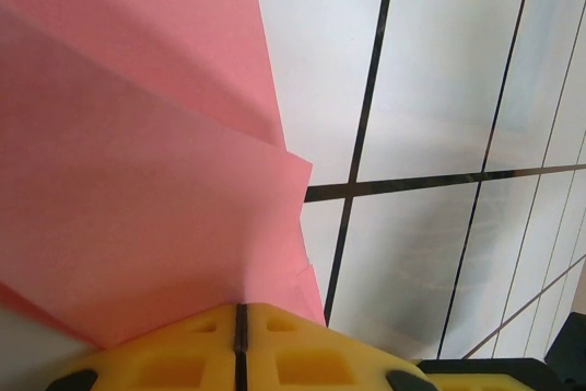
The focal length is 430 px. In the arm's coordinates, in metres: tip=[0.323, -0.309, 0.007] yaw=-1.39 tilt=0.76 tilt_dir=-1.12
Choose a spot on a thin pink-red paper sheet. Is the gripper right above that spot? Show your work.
Thin pink-red paper sheet: at (113, 195)
Going straight down, the gripper lands at: (235, 318)
Error right in the image ≈ -0.026 m
Error up in the image ≈ 0.035 m
Image right, in the arm's axes = (cos(yaw), sin(yaw)) = (cos(-1.39), sin(-1.39)) = (0.180, -0.984)
Image up, in the arm's axes = (-sin(yaw), cos(yaw)) = (0.984, 0.180)
Move = error right · image right + error up · image up = -0.026 · (0.180, -0.984) + 0.035 · (0.984, 0.180) = (0.030, 0.032) m
New position = tip + move = (0.323, -0.309) + (0.030, 0.032) = (0.353, -0.277) m
Distance to move = √(0.030² + 0.032²) = 0.044 m
Lined up (within 0.02 m)? 0.044 ≥ 0.02, so no
